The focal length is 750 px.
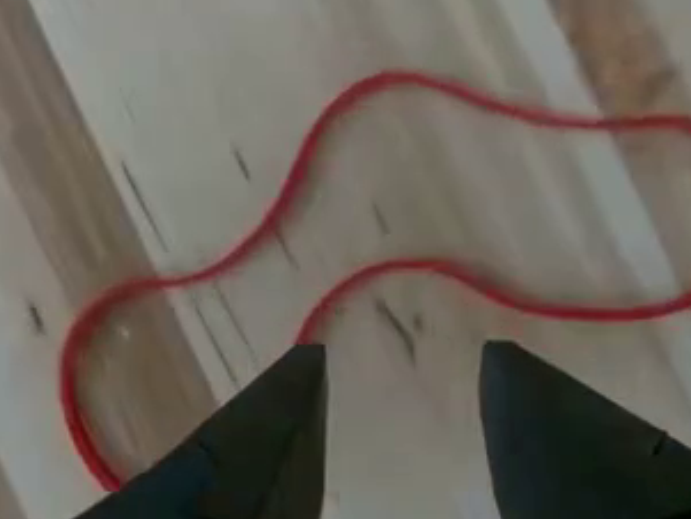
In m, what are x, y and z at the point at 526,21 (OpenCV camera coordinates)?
(0.034, -0.044, 0.137)

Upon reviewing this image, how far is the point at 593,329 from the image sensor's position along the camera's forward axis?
14.0 centimetres

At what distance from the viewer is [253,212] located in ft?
0.462

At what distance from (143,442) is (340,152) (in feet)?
0.221

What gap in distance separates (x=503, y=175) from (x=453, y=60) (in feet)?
0.077

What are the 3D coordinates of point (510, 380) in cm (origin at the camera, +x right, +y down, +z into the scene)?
(2.0, 1.5, 9.0)

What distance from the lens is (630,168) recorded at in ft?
0.453

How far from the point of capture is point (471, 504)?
0.467 ft

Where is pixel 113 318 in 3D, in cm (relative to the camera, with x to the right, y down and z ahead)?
(-4.4, 1.1, 14.3)

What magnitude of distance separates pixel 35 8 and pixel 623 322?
0.414 feet

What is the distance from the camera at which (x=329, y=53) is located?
0.139 m

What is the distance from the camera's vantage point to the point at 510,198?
0.456ft

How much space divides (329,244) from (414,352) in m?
0.026

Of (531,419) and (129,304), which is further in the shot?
(129,304)

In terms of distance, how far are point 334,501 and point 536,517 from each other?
0.066m

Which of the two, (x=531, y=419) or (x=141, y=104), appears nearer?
(x=531, y=419)

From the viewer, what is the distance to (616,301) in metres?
0.139

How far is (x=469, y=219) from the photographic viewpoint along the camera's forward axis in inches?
5.50

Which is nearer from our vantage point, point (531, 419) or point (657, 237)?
point (531, 419)

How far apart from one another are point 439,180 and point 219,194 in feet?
0.137

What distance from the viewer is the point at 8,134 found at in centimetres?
14.2
